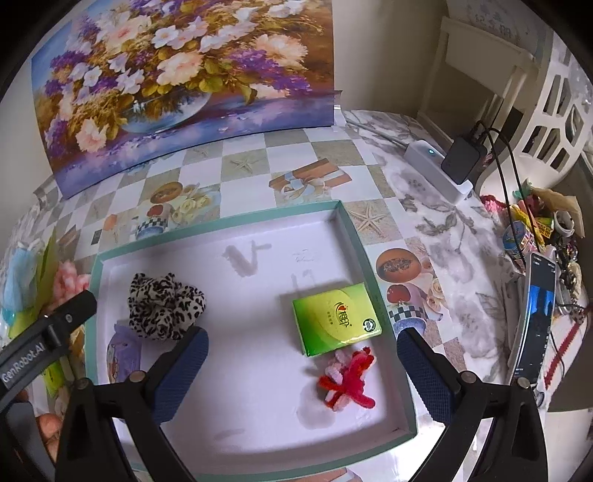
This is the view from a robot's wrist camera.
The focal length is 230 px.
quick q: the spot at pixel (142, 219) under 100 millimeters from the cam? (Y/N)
N
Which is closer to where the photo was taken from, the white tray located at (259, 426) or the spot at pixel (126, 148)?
white tray located at (259, 426)
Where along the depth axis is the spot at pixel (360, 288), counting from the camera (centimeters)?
18.6
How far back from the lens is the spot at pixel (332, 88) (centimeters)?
29.0
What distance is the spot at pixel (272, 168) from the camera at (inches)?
11.2
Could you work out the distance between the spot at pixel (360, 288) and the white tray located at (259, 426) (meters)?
0.147
